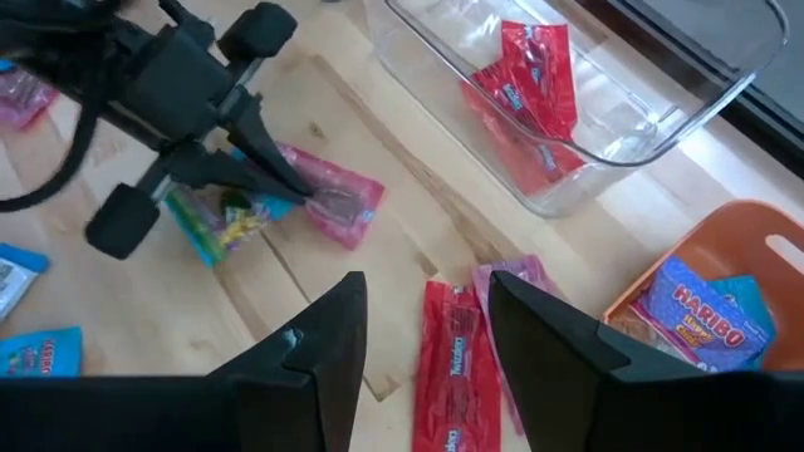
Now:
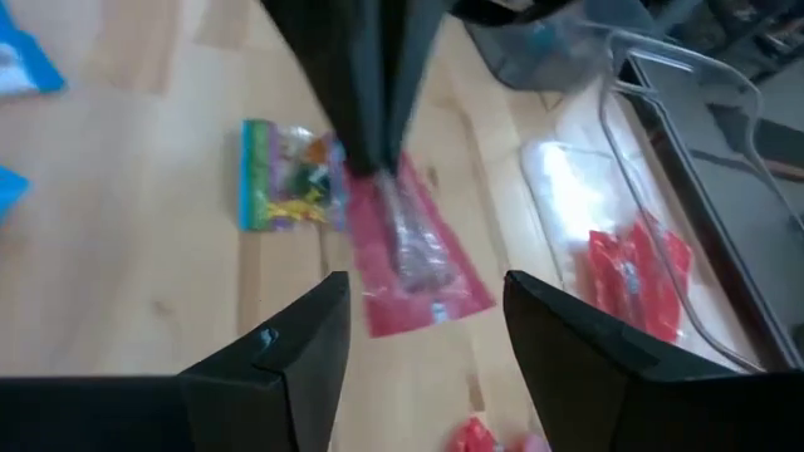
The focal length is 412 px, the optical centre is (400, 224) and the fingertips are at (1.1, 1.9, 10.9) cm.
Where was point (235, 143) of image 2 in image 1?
[170, 214]
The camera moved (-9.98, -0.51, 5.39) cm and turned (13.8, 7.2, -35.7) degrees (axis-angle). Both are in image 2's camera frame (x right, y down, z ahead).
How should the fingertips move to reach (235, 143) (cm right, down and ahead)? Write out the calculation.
Match in image 1: (170, 214)
Lens distortion: small
Corrected for the turn = (170, 214) rotated by (-13.8, -7.2, 35.7) degrees = (128, 153)
Disparity in x = 128 − 235 = -107 px
Pixels from centre = 128 − 400 = -272 px
Depth = (focal length × move right − pixels from centre × move ahead) / disparity = (412 × (-9.98) − (-272) × 5.39) / (-107) = (-4111.76 − (-1466.08)) / (-107) = -2645.68 / (-107) = 24.7 cm
Right of the camera = (x − centre x) × depth / focal length = (235 − 400) × 24.7 / 412 = -9.9 cm
Down from the camera = (y − centre y) × depth / focal length = (143 − 224) × 24.7 / 412 = -4.9 cm
From the fingertips = (right, down, depth) − fingertips = (-9.9, -4.9, 24.7) − (1.1, 1.9, 10.9) = (-11.0, -6.8, 13.8) cm
Is that point where the fingertips would close? no
